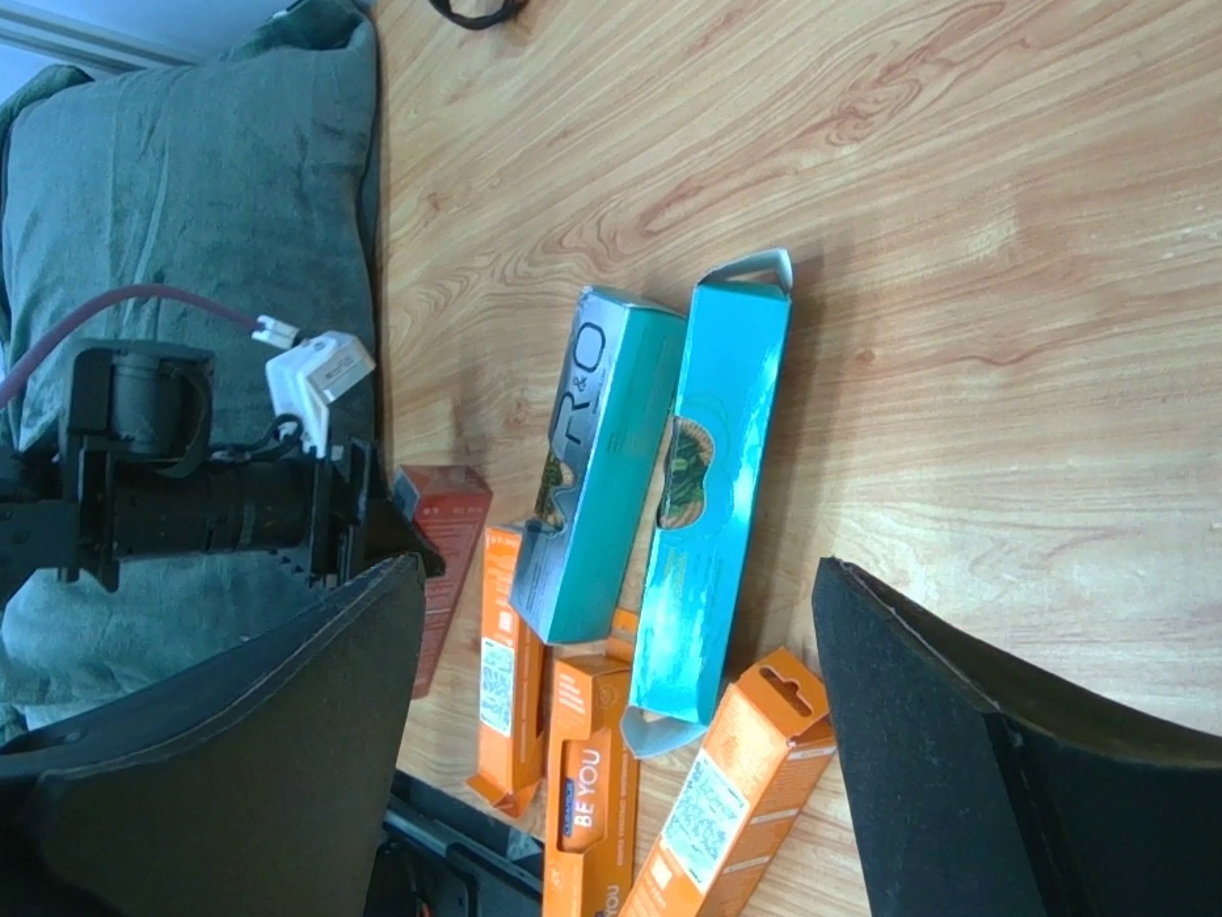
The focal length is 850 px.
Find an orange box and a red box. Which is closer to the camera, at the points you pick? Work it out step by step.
Orange box: pixel (766, 749), depth ≈ 33.9 cm
Red box: pixel (439, 489), depth ≈ 56.9 cm
Comparison: 33.9 < 56.9
Closer to the camera: orange box
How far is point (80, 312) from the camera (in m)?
0.556
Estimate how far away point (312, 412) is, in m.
0.501
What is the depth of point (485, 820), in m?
0.623
